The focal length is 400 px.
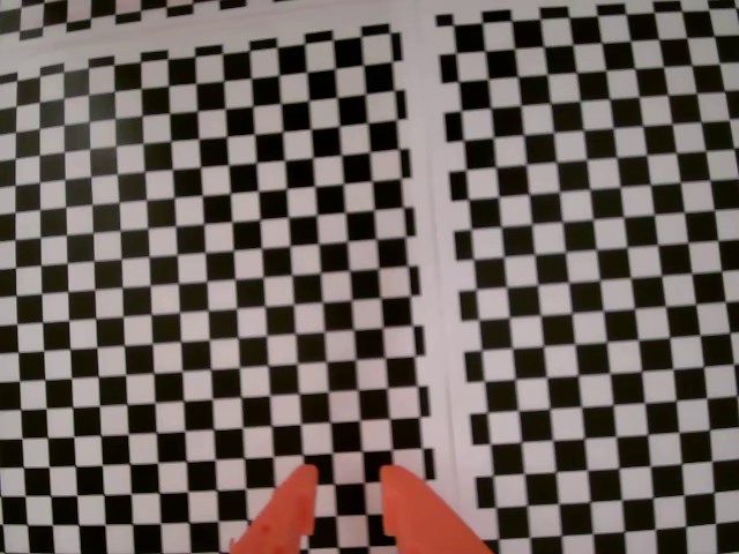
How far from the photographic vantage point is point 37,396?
8.9 centimetres

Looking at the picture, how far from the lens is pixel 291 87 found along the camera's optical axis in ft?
0.293

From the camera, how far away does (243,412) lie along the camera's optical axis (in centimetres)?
8.8

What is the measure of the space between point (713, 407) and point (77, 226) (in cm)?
14.4

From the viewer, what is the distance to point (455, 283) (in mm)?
87

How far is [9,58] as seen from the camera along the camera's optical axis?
3.54 inches

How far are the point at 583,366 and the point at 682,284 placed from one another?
0.091 feet

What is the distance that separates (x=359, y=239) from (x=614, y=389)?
63mm

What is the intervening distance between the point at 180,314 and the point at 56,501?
51 mm

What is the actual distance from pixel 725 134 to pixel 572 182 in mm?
36

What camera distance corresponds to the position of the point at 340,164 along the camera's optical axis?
0.089m

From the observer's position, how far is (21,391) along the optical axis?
0.089m

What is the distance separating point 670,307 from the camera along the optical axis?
86mm

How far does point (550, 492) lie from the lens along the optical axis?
0.279ft

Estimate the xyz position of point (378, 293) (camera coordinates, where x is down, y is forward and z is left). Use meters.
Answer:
(0.002, 0.088, -0.002)

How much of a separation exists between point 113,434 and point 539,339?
0.314 ft

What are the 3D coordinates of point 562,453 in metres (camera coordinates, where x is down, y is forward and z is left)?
(0.036, 0.085, -0.041)

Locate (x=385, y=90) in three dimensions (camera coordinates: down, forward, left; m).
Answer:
(-0.042, 0.089, -0.004)
